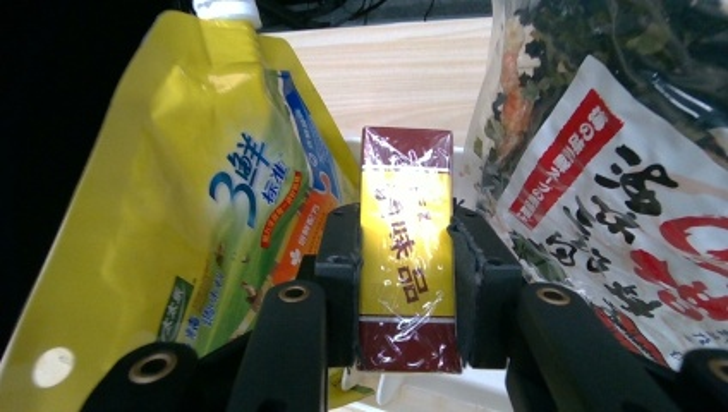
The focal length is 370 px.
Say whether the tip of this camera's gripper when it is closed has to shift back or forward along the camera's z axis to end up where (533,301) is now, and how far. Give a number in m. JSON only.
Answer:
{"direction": "back", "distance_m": 0.045}

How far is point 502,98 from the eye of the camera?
126 mm

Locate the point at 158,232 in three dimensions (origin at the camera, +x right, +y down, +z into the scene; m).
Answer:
(-0.053, 0.007, 0.096)

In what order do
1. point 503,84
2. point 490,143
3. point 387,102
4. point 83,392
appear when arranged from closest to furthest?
point 83,392
point 503,84
point 490,143
point 387,102

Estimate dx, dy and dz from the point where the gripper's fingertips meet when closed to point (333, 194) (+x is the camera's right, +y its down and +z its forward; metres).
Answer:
(-0.023, -0.014, 0.068)

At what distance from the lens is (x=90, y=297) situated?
0.076 metres

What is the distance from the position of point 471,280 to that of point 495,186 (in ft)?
0.306

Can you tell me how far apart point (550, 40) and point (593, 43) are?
0.041 feet

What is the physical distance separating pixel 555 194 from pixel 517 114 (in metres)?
0.031

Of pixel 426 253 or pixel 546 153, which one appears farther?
pixel 546 153

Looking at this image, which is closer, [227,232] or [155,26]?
[155,26]

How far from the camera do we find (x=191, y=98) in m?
0.111

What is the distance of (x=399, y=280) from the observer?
0.093m

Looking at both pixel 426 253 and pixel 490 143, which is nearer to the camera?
pixel 426 253

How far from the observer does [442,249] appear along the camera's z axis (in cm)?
9.4

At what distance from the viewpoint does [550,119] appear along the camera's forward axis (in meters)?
0.113

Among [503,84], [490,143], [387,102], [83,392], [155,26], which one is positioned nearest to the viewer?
[83,392]

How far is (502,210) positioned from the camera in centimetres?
16.9

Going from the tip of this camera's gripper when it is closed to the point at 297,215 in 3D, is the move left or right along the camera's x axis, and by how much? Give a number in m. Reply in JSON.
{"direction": "left", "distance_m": 0.037}

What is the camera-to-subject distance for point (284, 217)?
15.0 cm

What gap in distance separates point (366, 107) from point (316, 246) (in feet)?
0.657

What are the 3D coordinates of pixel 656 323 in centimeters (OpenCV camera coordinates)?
(10.2, 4.0, 12.8)

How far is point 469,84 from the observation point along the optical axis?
31.7 cm

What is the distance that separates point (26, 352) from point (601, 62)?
5.26 inches

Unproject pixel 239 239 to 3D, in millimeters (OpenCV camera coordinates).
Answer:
(-43, 11, 129)

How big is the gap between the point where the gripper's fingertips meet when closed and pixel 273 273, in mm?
58

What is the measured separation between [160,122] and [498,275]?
9.4cm
